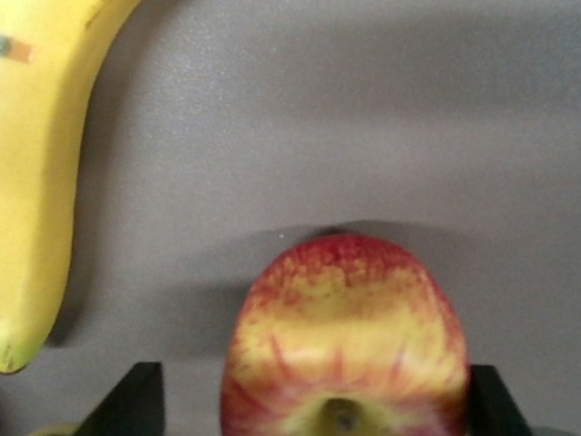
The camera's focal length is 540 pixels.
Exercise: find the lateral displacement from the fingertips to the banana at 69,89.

Approximately 6.6 centimetres to the left.

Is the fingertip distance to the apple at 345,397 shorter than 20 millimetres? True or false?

False

